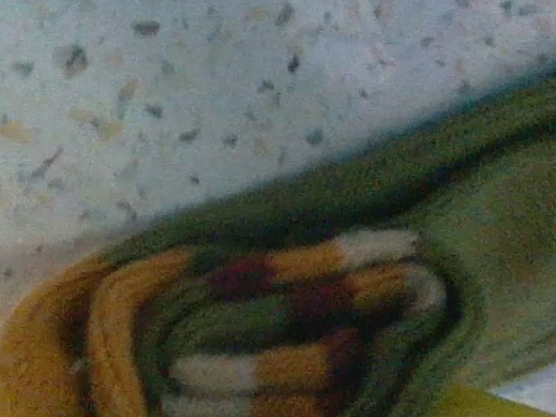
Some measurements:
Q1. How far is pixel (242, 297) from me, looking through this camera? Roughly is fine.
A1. Roughly 81 millimeters

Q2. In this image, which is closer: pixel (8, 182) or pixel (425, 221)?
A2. Pixel (8, 182)

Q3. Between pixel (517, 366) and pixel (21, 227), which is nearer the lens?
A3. Pixel (21, 227)

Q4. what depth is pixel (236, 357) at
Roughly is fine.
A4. Roughly 78 millimeters

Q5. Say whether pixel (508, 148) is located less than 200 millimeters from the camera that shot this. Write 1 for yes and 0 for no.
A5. 1

